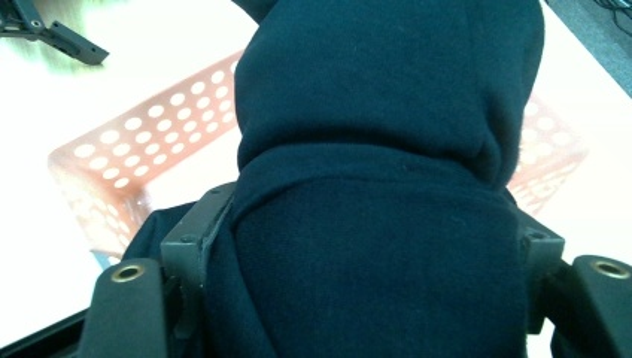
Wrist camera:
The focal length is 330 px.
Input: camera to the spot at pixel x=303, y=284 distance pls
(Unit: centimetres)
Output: 6 cm
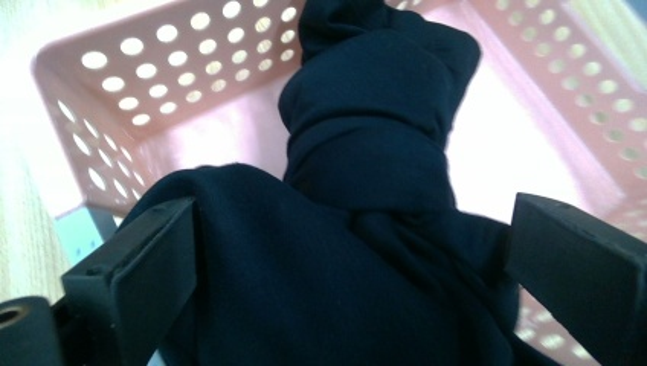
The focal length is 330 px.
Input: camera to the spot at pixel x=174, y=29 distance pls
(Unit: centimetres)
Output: 14 cm
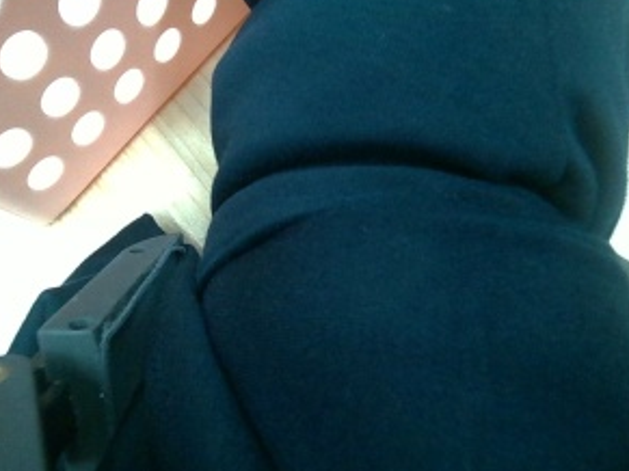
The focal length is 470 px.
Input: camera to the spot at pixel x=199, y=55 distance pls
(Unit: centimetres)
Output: 14 cm
